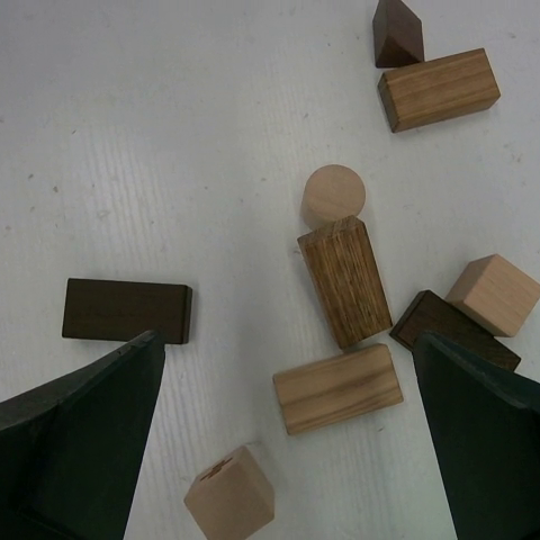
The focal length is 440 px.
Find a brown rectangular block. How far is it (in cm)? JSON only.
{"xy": [343, 280], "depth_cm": 20.6}
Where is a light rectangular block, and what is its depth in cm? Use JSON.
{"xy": [338, 388], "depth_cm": 21.4}
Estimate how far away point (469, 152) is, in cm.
24.4
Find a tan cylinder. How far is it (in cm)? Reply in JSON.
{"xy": [332, 195], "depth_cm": 21.2}
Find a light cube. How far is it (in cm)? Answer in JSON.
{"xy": [228, 491], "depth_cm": 19.4}
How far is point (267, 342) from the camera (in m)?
0.230
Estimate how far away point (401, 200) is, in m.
0.242
